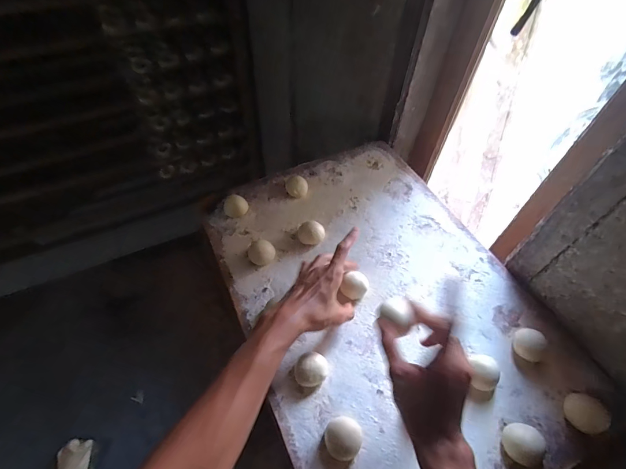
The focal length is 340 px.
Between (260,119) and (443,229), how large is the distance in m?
1.304

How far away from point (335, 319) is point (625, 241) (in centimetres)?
35.5

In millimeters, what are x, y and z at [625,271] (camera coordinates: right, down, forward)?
(375, 44, 405)

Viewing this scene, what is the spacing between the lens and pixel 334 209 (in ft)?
2.054

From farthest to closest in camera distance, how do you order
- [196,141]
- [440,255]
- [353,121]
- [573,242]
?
[196,141], [353,121], [440,255], [573,242]

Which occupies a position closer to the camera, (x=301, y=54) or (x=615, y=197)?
(x=615, y=197)

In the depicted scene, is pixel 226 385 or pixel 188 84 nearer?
pixel 226 385

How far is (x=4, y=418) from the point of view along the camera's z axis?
50.6cm

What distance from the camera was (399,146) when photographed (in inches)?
30.41

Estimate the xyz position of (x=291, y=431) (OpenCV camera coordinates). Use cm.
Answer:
(-2.6, 24.6, 42.0)

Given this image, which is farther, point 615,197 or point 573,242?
point 573,242

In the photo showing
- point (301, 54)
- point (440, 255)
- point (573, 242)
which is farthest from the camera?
point (301, 54)

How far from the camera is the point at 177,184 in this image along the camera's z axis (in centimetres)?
175.8

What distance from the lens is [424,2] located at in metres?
0.548

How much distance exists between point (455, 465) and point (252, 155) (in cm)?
166.6

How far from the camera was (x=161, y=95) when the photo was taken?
1.480m

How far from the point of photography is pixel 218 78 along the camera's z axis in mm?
1490

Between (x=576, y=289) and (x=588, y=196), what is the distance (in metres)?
0.137

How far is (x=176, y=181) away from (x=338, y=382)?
1569 millimetres

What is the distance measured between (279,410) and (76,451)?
0.939 ft

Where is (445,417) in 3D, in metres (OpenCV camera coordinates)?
(0.127, 0.175, 0.322)

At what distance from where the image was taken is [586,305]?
0.462m

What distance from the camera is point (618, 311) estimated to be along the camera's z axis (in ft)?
1.409
